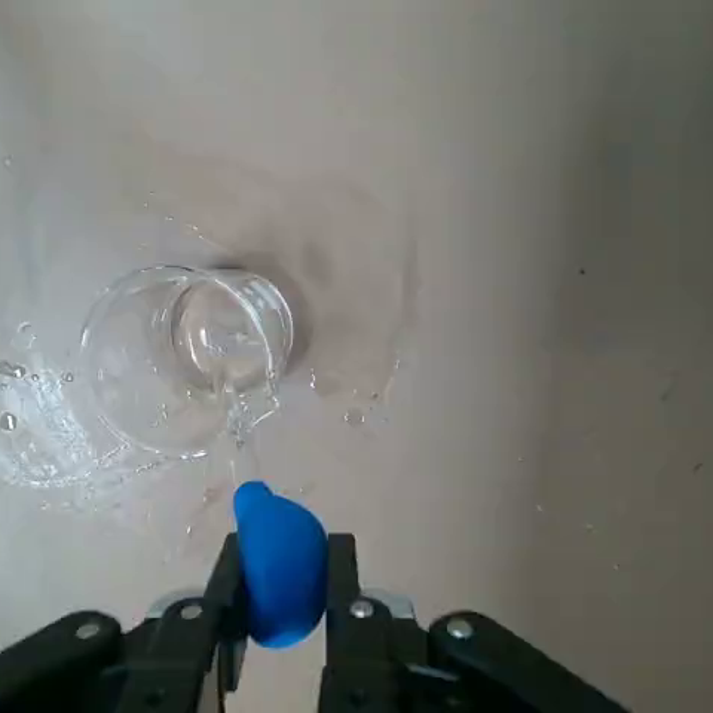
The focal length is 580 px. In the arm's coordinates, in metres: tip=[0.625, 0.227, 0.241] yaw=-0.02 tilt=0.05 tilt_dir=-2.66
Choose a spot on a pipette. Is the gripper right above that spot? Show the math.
Pipette: pixel (280, 565)
Going straight down, the gripper lands at: (292, 560)
Offset right in the image ≈ 0.000 m
Offset up in the image ≈ 0.011 m
Image right, in the arm's axes = (cos(yaw), sin(yaw)) = (cos(-0.02), sin(-0.02)) = (1.000, -0.020)
Image up, in the arm's axes = (-sin(yaw), cos(yaw)) = (0.020, 1.000)
Move = offset right × image right + offset up × image up = 0.000 × (1.000, -0.020) + 0.011 × (0.020, 1.000) = (0.000, 0.011) m
Goal = tip + move = (0.625, 0.227) + (0.000, 0.011) = (0.625, 0.238) m
Length of the move = √(0.000² + 0.011²) = 0.011 m
Lined up (within 0.02 m)? 0.011 < 0.02, so yes
